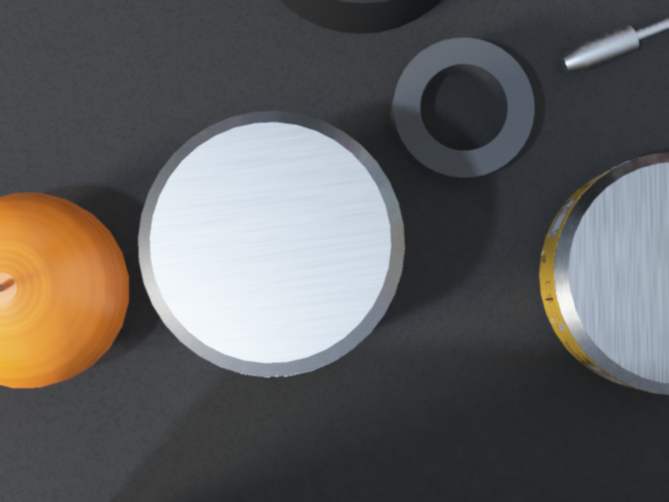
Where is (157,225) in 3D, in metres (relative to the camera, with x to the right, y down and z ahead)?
(-0.048, -0.007, 0.285)

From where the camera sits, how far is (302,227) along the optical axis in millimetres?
285

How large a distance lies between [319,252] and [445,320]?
0.121 m

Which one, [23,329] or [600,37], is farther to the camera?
[600,37]

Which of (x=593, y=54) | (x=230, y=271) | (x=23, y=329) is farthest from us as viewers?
(x=593, y=54)

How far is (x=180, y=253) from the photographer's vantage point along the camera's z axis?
0.284 meters

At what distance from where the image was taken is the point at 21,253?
333mm

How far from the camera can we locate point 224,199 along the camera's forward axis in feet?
0.935

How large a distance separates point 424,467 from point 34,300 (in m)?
0.156

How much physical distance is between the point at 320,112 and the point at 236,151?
0.117m

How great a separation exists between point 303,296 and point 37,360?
107 millimetres

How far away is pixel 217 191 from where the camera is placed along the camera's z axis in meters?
0.285

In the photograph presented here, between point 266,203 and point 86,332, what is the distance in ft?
0.311

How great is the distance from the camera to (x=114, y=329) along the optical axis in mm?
356

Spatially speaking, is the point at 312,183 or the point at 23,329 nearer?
the point at 312,183

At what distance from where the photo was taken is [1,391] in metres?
0.391

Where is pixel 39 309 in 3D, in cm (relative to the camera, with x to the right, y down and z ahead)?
(-9.4, 1.9, 33.3)

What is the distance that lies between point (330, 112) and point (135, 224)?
86 millimetres

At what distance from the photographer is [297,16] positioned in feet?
1.311

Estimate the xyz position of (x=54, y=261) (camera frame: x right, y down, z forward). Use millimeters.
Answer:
(-90, 3, 336)

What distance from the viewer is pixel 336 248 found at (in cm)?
28.4

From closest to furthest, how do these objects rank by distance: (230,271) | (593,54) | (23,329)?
1. (230,271)
2. (23,329)
3. (593,54)
